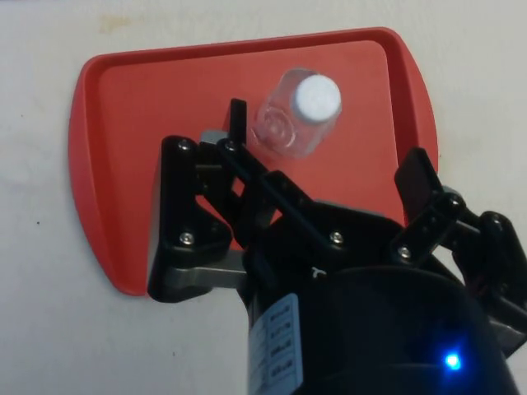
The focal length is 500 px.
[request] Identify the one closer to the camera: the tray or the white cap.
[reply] white cap
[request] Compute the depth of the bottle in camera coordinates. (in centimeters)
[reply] 33.5
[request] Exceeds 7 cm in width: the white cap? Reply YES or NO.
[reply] NO.
